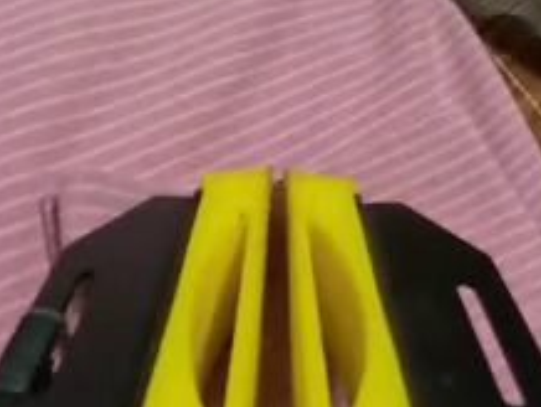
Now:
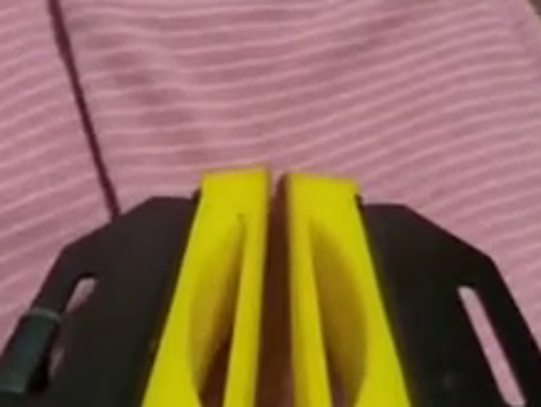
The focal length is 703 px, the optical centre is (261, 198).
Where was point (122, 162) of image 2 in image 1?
out of view
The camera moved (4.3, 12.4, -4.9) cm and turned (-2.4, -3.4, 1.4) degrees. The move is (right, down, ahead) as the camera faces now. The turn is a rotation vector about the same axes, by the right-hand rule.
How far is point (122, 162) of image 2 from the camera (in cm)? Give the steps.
Match in image 1: out of view, so can't triangulate
Estimated depth ≈ 22.0 cm
